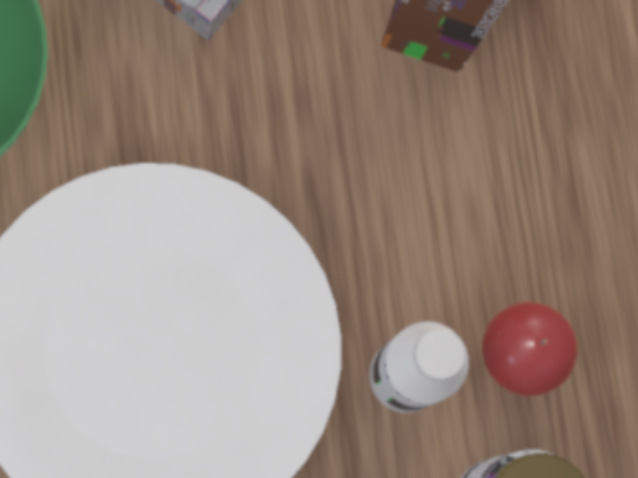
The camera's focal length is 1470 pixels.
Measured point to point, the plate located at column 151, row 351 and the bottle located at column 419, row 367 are 202 millimeters apart.
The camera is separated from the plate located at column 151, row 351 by 1011 millimeters.
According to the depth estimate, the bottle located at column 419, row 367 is 916 millimeters from the camera.
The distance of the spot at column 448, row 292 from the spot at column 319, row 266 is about 98 millimeters.
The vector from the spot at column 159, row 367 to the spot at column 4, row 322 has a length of 110 millimeters.
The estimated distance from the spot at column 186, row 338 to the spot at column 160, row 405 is 49 millimeters.
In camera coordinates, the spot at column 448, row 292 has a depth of 1049 millimeters.
